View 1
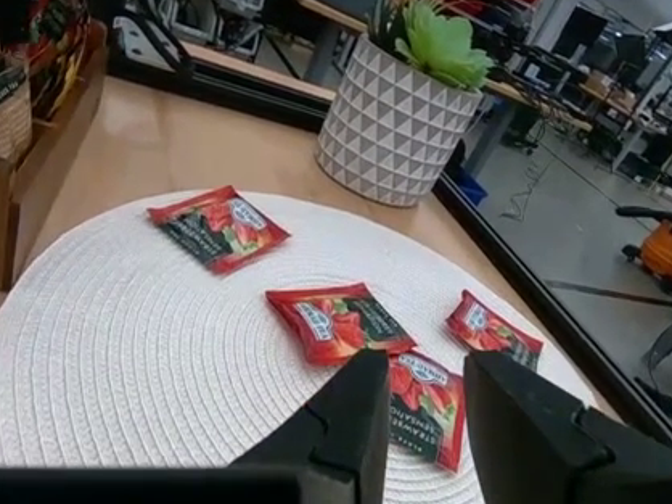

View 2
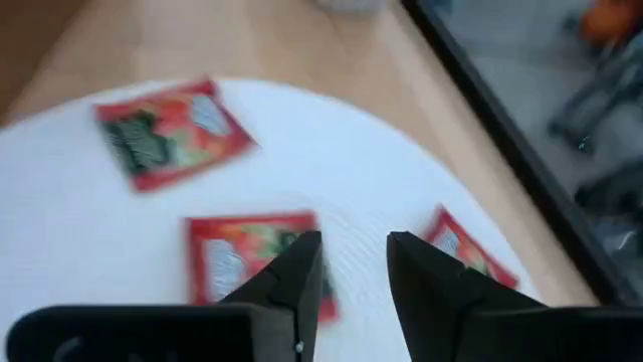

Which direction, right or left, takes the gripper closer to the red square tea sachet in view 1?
Right
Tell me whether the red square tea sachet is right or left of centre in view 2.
Left
